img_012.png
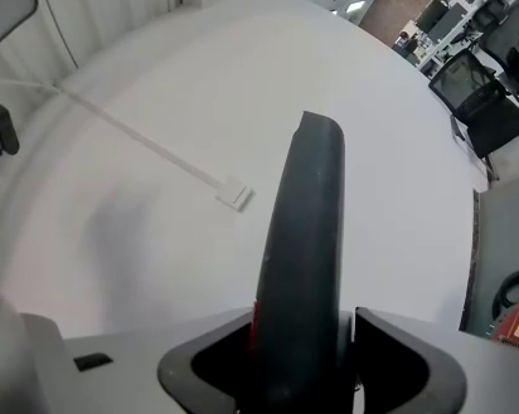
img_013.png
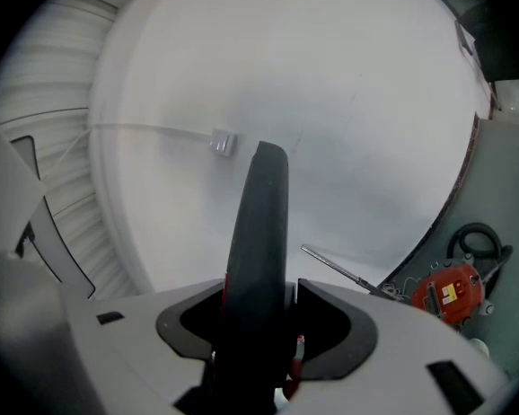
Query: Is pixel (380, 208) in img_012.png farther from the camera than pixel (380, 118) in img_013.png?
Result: yes
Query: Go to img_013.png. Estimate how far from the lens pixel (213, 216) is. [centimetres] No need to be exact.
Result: about 73 cm
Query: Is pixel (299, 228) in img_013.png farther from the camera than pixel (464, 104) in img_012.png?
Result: no
